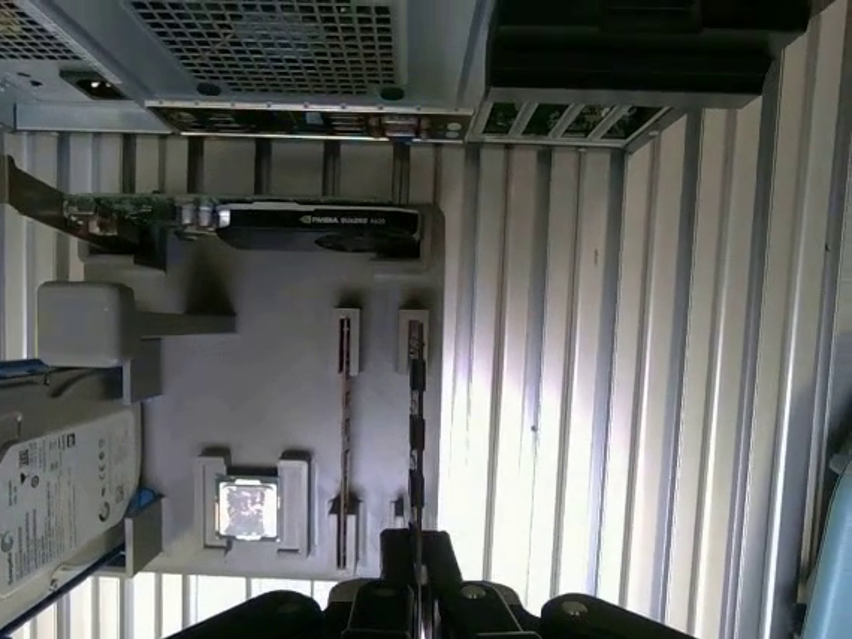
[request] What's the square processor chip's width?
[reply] roughly 34 mm
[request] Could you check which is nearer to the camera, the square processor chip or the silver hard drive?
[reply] the silver hard drive
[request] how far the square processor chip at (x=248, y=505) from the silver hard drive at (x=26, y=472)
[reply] roughly 119 mm
